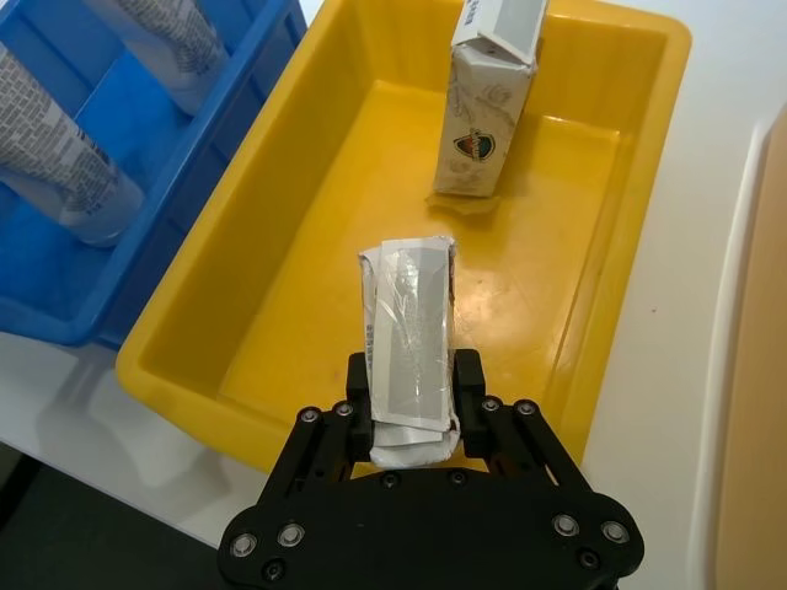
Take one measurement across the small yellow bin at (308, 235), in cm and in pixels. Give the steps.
Physical size ≈ 17.7 cm
Edge pixels: (221, 180), (626, 286)
Size in pixels = √((626 - 221)² + (286 - 180)²) = 419 px
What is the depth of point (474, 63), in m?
0.181
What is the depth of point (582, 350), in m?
0.172
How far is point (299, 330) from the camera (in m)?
0.264
